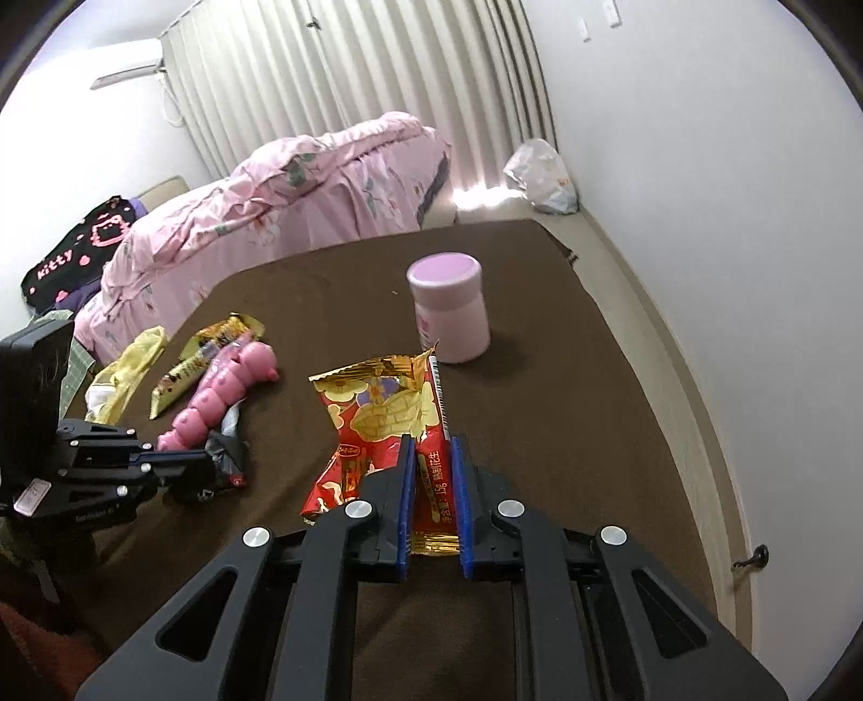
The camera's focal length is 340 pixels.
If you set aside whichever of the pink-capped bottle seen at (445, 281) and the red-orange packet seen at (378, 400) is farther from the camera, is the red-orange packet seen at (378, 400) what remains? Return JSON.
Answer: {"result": "yes"}
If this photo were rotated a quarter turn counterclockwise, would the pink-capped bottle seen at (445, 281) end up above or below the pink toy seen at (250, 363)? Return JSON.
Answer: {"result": "above"}
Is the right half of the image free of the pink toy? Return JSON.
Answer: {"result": "yes"}
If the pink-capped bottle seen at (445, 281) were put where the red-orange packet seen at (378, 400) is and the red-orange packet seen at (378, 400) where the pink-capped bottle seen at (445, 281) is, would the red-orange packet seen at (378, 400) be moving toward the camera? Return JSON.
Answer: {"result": "no"}
